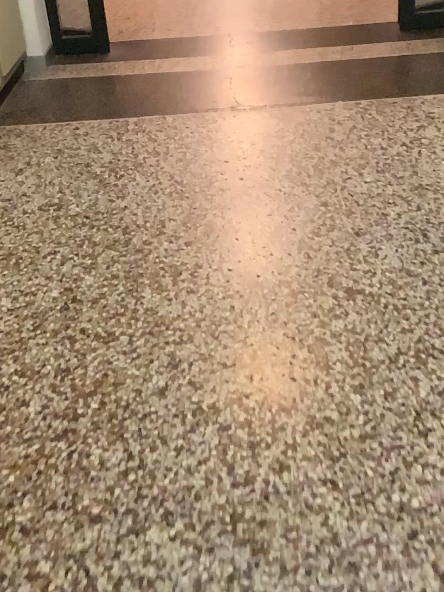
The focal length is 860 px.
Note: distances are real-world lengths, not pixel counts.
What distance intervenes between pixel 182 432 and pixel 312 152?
5.89ft

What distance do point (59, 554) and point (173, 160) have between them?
6.90 feet

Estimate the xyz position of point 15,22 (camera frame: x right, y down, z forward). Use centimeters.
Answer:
(-112, -148, 464)

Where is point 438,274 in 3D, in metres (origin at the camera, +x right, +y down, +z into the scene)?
(0.67, -0.07, 2.64)

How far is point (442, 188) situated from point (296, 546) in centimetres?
179

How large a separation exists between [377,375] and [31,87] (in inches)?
120

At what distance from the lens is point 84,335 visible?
2.51 m

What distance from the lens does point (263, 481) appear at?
195 centimetres

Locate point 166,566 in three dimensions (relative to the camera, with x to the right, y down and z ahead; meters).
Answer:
(-0.11, 0.54, 1.76)

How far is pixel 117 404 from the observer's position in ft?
7.33

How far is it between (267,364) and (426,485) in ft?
1.94

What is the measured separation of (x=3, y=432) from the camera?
2170 mm

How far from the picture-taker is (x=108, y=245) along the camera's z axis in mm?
2983

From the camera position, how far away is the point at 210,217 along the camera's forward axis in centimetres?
311

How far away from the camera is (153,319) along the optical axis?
2.56 m

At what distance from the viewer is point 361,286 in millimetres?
2624

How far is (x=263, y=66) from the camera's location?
4.60 metres
